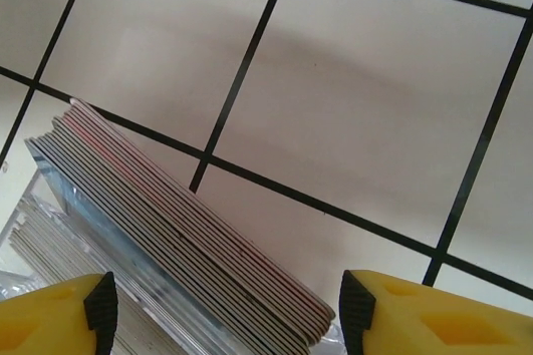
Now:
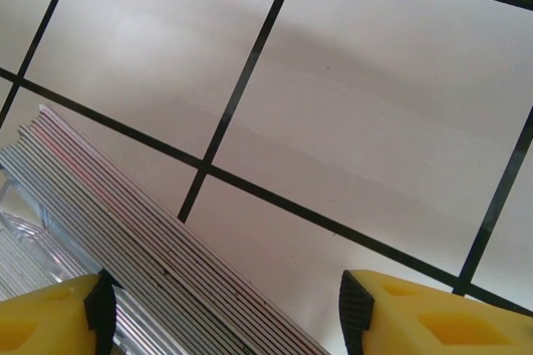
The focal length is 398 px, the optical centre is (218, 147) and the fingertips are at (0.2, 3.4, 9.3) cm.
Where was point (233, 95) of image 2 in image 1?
[229, 95]
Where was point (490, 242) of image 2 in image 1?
[463, 214]
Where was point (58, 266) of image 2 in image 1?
[84, 242]
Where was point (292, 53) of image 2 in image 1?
[283, 58]
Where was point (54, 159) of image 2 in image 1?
[85, 145]
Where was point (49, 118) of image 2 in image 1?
[80, 110]
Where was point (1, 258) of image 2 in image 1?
[36, 233]
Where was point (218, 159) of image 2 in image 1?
[217, 151]
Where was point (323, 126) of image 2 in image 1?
[312, 120]
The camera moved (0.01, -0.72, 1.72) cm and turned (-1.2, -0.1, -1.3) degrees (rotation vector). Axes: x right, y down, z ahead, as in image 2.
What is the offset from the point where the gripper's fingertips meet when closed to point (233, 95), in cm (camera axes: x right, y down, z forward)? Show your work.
Match in image 1: (229, 95)
Lens distortion: small, but the parallax is too slight for a reliable depth
Estimated depth ≈ 16.0 cm
Right of the camera = (x - centre x) × depth / focal length = (233 - 218) × 16.0 / 398 = 0.6 cm
Down from the camera = (y - centre y) × depth / focal length = (95 - 147) × 16.0 / 398 = -2.1 cm
From the fingertips = (right, down, depth) - fingertips = (0.6, -2.1, 16.0) - (0.2, 3.4, 9.3) = (0.4, -5.5, 6.7) cm
Between the fingers? no
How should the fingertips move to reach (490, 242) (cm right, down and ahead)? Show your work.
Match in image 1: (463, 214)
Lens distortion: small
With the camera's turn undone = (463, 214) rotated by (1.2, 0.1, 1.3) degrees = (462, 211)
Shift in y = 211 - 242 = -31 px
Pixels from centre = 211 - 147 = 64 px
Depth = (focal length × move down - pixels from centre × move ahead) / shift = (398 × (-0.72) - 64 × 1.72) / (-31) = (-286.56 - 110.08) / (-31) = -396.64 / (-31) = 12.8 cm
Right of the camera ≈ 8.9 cm
Down from the camera ≈ 3.1 cm
From the fingertips = (right, down, depth) - fingertips = (8.9, 3.1, 12.8) - (0.2, 3.4, 9.3) = (8.7, -0.3, 3.5) cm
Between the fingers? no
